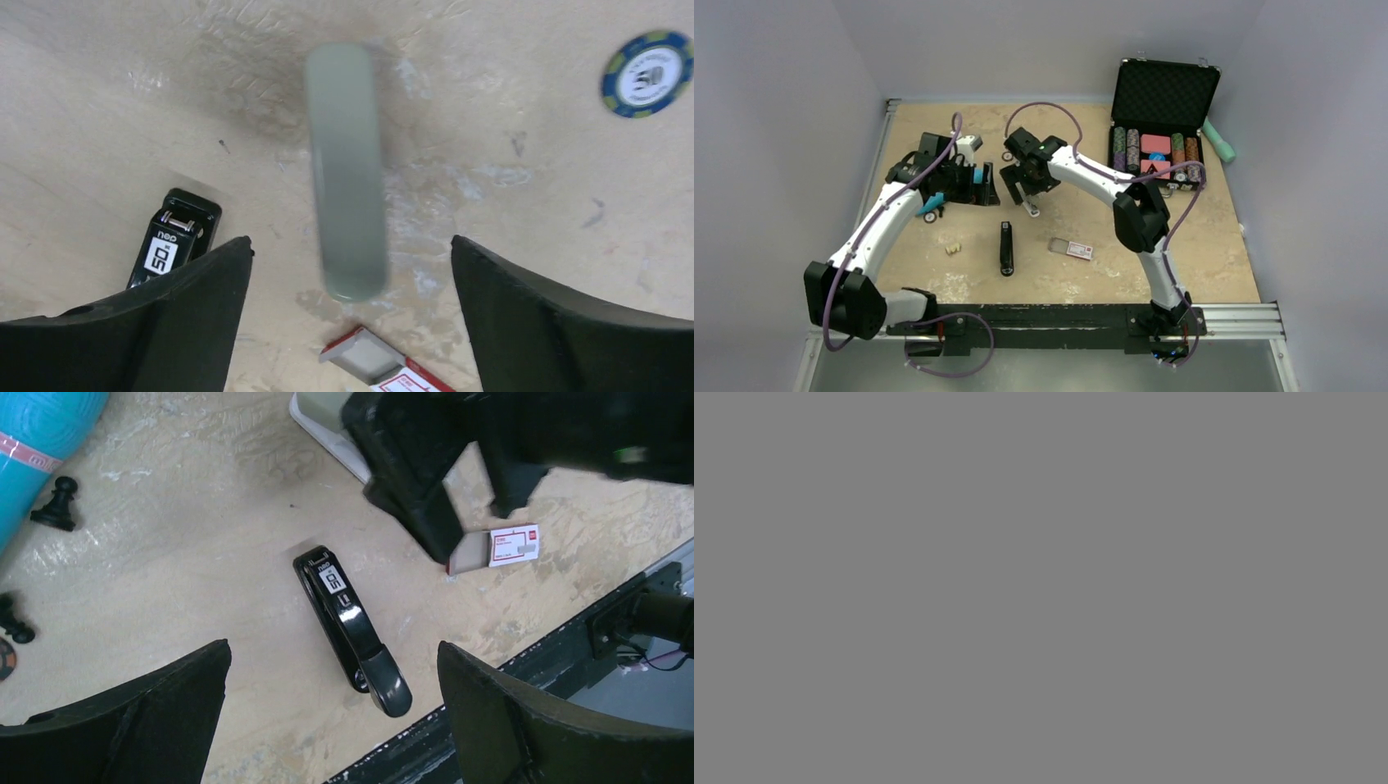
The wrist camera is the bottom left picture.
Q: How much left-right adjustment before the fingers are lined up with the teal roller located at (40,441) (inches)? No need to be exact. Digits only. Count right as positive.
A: -6
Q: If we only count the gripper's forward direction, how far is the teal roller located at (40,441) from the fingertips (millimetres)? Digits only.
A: 100
